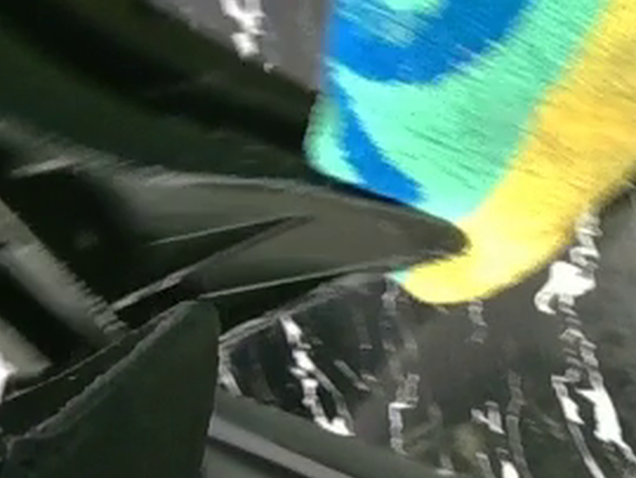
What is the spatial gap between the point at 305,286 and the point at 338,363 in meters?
0.148

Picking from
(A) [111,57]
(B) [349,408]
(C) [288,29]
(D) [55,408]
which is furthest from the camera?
(B) [349,408]

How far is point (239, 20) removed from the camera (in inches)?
12.75

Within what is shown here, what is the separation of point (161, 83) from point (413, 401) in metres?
0.165

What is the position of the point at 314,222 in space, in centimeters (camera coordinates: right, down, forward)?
(0.0, -0.4, 19.5)

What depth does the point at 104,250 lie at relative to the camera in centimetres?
20.2

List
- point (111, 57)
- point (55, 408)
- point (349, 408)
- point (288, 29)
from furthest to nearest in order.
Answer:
point (349, 408) → point (288, 29) → point (111, 57) → point (55, 408)

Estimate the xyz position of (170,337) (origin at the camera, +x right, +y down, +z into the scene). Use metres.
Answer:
(-0.019, 0.013, 0.130)

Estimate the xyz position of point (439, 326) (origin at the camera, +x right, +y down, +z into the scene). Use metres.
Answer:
(0.039, 0.027, 0.292)

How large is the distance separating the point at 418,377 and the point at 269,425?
0.455ft

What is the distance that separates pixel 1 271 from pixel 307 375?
202 mm

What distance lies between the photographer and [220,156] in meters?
0.188

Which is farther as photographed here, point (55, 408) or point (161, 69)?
point (161, 69)

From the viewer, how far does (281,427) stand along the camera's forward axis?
425 millimetres

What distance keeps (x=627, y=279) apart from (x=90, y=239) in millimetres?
123

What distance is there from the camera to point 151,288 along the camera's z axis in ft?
0.676

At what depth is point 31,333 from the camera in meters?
0.199

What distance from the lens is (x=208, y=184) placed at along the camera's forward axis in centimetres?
18.6

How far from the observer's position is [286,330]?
0.383m

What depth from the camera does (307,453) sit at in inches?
16.31

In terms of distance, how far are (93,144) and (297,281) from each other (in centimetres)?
5.8
